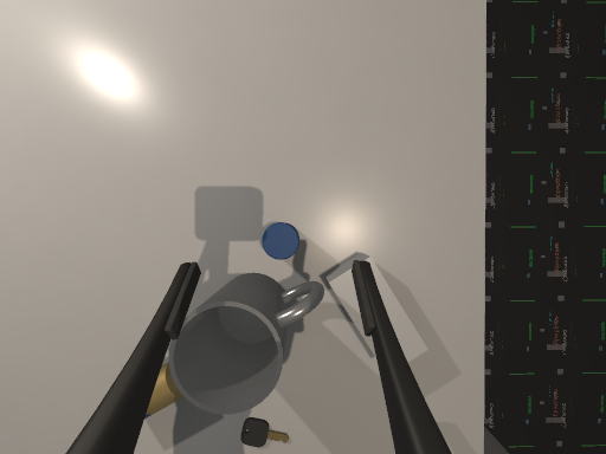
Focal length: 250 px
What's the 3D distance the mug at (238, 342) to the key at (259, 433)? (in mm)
Around 92 millimetres, point to point.
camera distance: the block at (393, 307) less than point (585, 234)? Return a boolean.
true
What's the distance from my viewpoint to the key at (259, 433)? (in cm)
It's roughly 23.8 centimetres from the lens.
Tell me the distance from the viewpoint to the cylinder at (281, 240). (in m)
Somewhere near 0.207 metres.
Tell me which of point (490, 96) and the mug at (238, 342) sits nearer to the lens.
Closer: the mug at (238, 342)
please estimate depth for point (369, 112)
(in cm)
Maybe 23.9 centimetres.
